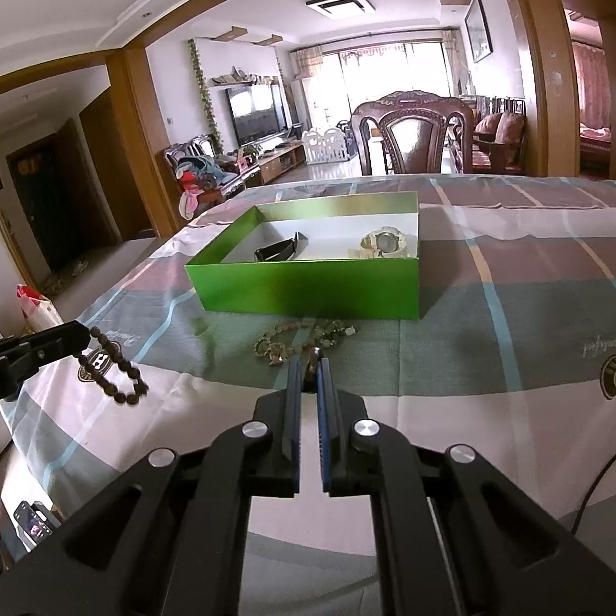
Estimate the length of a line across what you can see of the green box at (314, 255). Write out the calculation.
True size ≈ 29.4 cm
Edges: (195, 255), (417, 255)
Size in pixels = 417 - 195 = 222 px
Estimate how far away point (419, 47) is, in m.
4.12
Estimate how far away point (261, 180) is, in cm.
397.3
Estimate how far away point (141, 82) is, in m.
2.40
